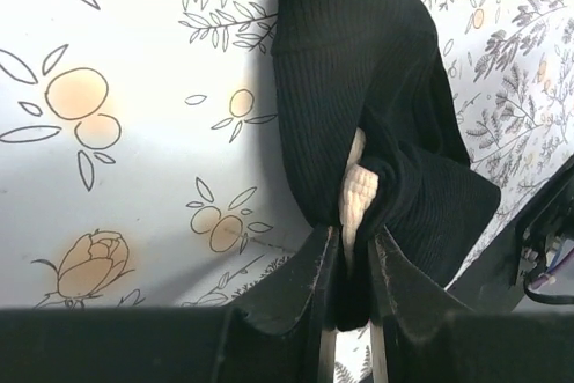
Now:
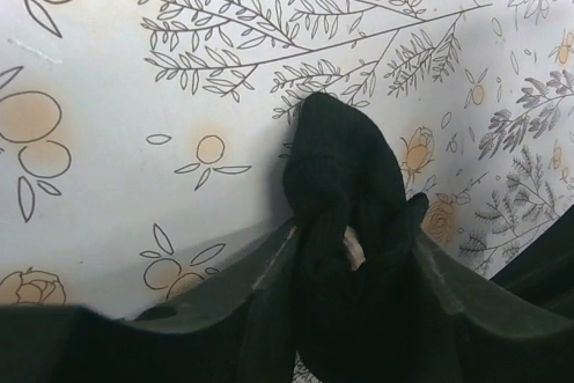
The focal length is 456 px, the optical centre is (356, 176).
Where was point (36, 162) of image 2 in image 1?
[91, 136]
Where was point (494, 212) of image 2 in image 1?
[483, 129]
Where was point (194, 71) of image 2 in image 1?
[224, 28]
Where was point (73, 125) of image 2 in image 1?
[119, 96]
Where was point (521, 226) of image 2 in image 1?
[504, 138]
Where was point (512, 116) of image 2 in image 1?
[506, 36]
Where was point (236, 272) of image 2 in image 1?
on the gripper
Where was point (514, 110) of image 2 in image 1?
[509, 29]
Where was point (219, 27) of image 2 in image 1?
out of view
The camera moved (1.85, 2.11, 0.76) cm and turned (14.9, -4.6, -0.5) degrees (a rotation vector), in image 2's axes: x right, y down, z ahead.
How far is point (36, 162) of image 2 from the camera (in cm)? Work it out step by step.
Match in image 1: (91, 136)
Lens distortion: small
With the camera's turn undone = (91, 136) rotated by (-14.9, 4.6, 0.5) degrees = (135, 253)
Disparity in x = 135 - 36 = 99 px
Pixels from centre = 135 - 356 = -221 px
Depth = (focal length × move right - pixels from centre × move ahead) / disparity = (456 × 1.85 - (-221) × 0.76) / 99 = (843.6 - (-167.96)) / 99 = 1011.56 / 99 = 10.2 cm
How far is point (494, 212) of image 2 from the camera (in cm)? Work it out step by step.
Match in image 1: (483, 129)
Lens distortion: small
With the camera's turn undone = (483, 129) rotated by (-14.9, 4.6, 0.5) degrees = (525, 250)
Disparity in y = 250 - 212 = 38 px
Pixels from centre = 250 - 176 = 74 px
Depth = (focal length × move down - pixels from centre × move ahead) / disparity = (456 × 2.11 - 74 × 0.76) / 38 = (962.16 - 56.24) / 38 = 905.92 / 38 = 23.8 cm
